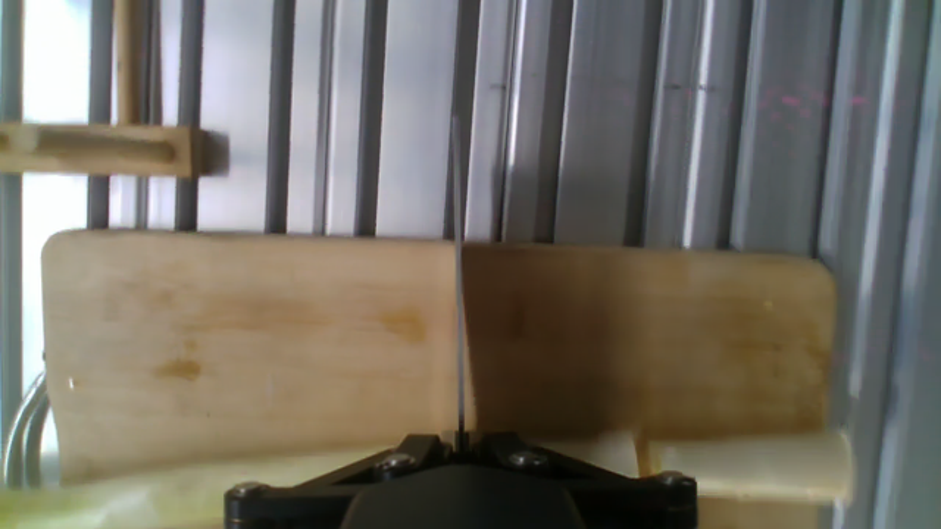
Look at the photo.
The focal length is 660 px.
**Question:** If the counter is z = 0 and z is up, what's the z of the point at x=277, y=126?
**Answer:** about 0 mm

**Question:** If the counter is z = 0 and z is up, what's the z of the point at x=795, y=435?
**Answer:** about 17 mm

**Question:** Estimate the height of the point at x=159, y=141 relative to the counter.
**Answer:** about 16 mm

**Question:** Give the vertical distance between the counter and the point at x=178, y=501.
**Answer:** about 33 mm

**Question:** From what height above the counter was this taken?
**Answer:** about 286 mm

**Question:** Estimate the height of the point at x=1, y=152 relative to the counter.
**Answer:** about 26 mm

